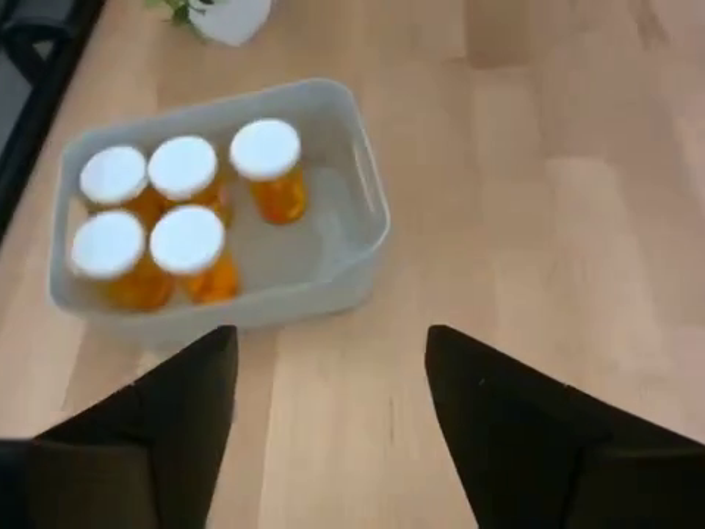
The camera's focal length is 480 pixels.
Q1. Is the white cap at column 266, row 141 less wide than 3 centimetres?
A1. nope

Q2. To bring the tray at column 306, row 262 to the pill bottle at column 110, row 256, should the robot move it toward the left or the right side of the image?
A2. left

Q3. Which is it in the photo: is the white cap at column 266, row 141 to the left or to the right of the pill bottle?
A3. right

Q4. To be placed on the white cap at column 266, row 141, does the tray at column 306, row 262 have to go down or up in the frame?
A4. up

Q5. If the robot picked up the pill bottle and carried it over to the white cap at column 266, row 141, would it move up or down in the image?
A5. up

